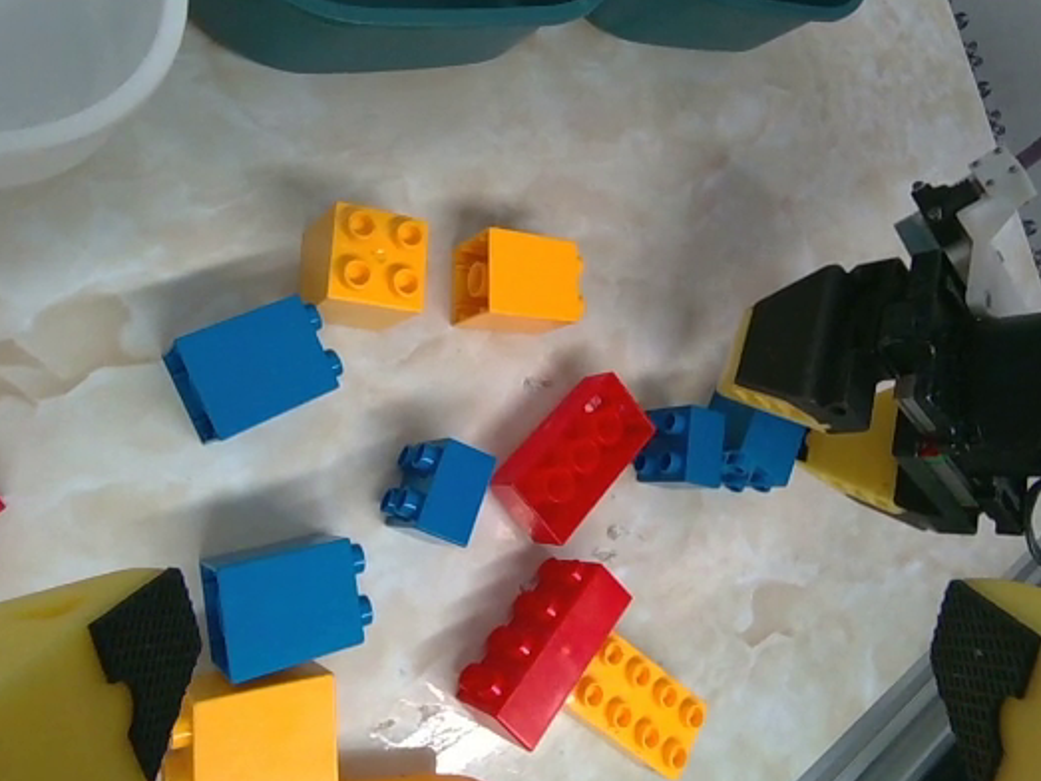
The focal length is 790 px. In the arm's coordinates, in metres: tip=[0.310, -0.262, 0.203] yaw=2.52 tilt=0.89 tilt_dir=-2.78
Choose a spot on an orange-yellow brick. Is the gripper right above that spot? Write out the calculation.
Orange-yellow brick: at (625, 698)
Where the gripper would land: (245, 559)
Offset right in the image ≈ 0.143 m
Offset up in the image ≈ -0.052 m
Image right, in the arm's axes = (cos(yaw), sin(yaw)) = (cos(2.52), sin(2.52)) = (-0.813, 0.582)
Image up, in the arm's axes = (-sin(yaw), cos(yaw)) = (-0.582, -0.813)
Move = offset right * image right + offset up * image up = 0.143 * (-0.813, 0.582) + (-0.052) * (-0.582, -0.813) = (-0.086, 0.126) m
Goal = tip + move = (0.310, -0.262) + (-0.086, 0.126) = (0.224, -0.136) m
Distance to move = sqrt((-0.086)^2 + 0.126^2) = 0.153 m
Lined up (within 0.02 m)? 0.153 >= 0.02, so no
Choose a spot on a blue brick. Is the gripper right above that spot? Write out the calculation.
Blue brick: at (245, 369)
Where the gripper would land: (245, 559)
Offset right in the image ≈ -0.006 m
Offset up in the image ≈ 0.053 m
Image right, in the arm's axes = (cos(yaw), sin(yaw)) = (cos(2.52), sin(2.52)) = (-0.813, 0.582)
Image up, in the arm's axes = (-sin(yaw), cos(yaw)) = (-0.582, -0.813)
Move = offset right * image right + offset up * image up = -0.006 * (-0.813, 0.582) + 0.053 * (-0.582, -0.813) = (-0.026, -0.047) m
Goal = tip + move = (0.310, -0.262) + (-0.026, -0.047) = (0.284, -0.309) m
Distance to move = sqrt((-0.026)^2 + (-0.047)^2) = 0.054 m
Lined up (within 0.02 m)? 0.054 >= 0.02, so no
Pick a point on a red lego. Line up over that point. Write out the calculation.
Red lego: at (552, 481)
Where the gripper would land: (245, 559)
Offset right in the image ≈ 0.106 m
Offset up in the image ≈ 0.027 m
Image right, in the arm's axes = (cos(yaw), sin(yaw)) = (cos(2.52), sin(2.52)) = (-0.813, 0.582)
Image up, in the arm's axes = (-sin(yaw), cos(yaw)) = (-0.582, -0.813)
Move = offset right * image right + offset up * image up = 0.106 * (-0.813, 0.582) + 0.027 * (-0.582, -0.813) = (-0.102, 0.040) m
Goal = tip + move = (0.310, -0.262) + (-0.102, 0.040) = (0.208, -0.222) m
Distance to move = sqrt((-0.102)^2 + 0.040^2) = 0.110 m
Lined up before moving (within 0.02 m)? 0.110 >= 0.02, so no
